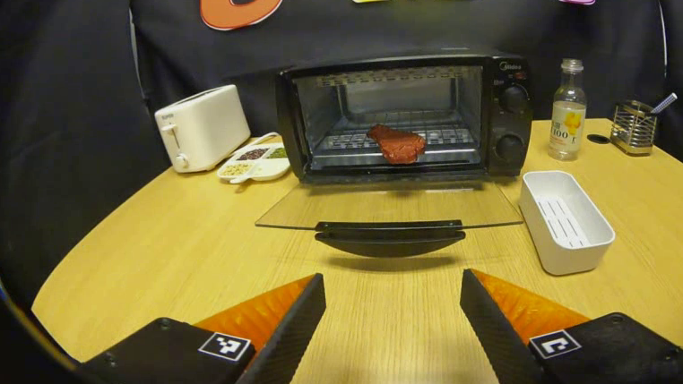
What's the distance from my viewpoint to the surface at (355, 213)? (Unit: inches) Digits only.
13.5
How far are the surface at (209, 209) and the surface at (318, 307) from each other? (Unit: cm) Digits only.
34.0
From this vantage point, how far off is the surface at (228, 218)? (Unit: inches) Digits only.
15.2
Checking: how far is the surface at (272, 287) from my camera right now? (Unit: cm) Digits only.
26.0
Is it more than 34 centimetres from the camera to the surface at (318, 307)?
Nope.
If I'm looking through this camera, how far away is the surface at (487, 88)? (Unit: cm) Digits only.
27.6
